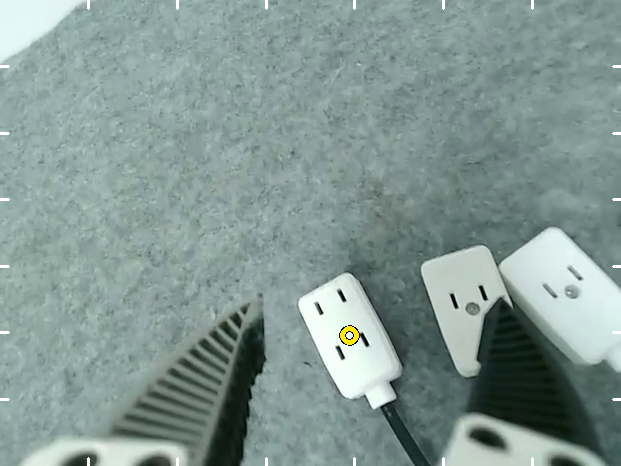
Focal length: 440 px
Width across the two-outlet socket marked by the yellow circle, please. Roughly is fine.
0.03 m
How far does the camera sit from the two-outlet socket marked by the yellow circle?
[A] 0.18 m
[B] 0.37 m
[A] 0.18 m
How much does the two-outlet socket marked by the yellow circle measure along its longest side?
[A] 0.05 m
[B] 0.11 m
[A] 0.05 m
